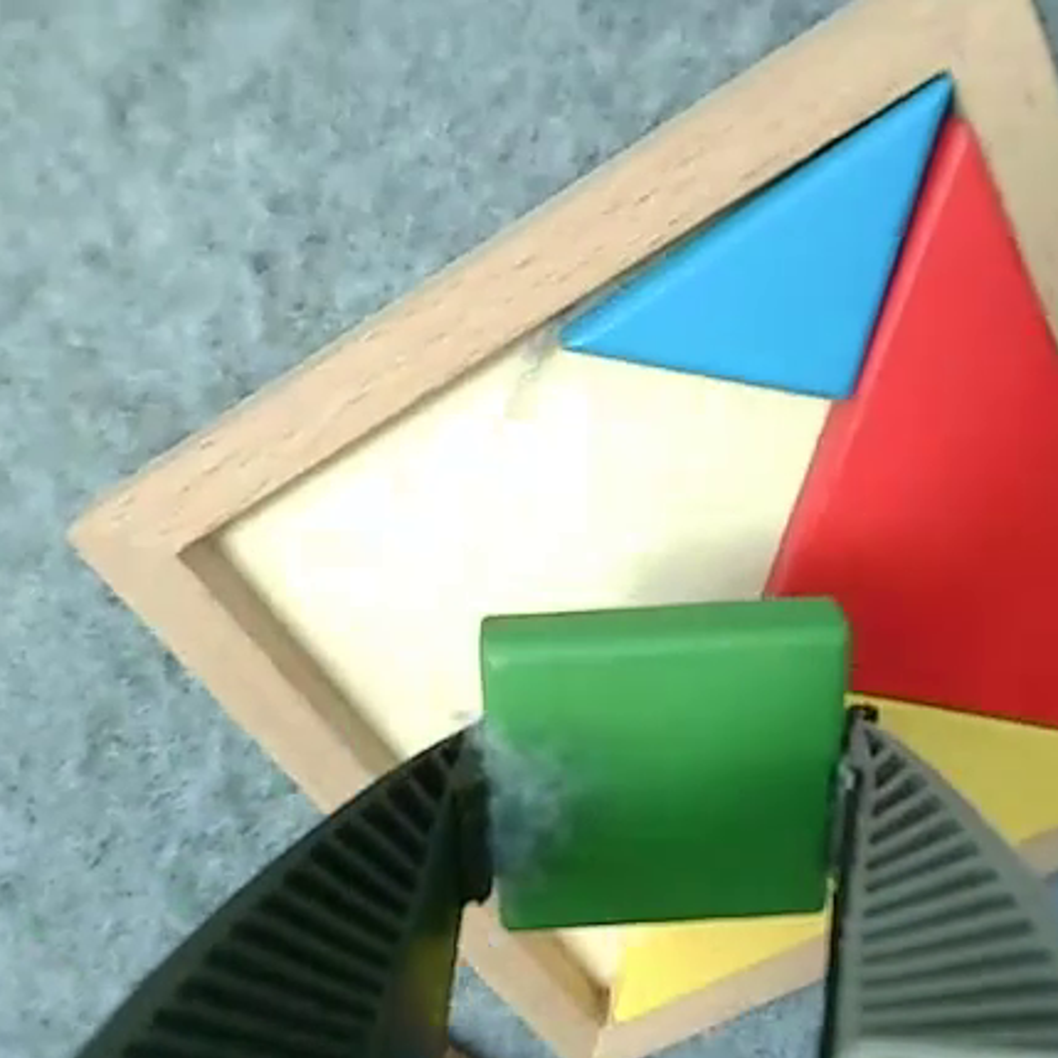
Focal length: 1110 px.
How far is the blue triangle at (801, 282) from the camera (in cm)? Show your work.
Real span ≈ 2.3 cm
Opposite edges: (747, 199), (857, 369)
Span in the image = √((857 − 747)² + (369 − 199)²) = 202 px
Distance from the camera = focal length × real span ÷ span in the image = 1110 × 2.3 ÷ 202 = 12.6 cm
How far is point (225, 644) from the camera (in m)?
0.14
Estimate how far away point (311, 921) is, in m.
0.10
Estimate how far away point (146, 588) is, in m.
0.14
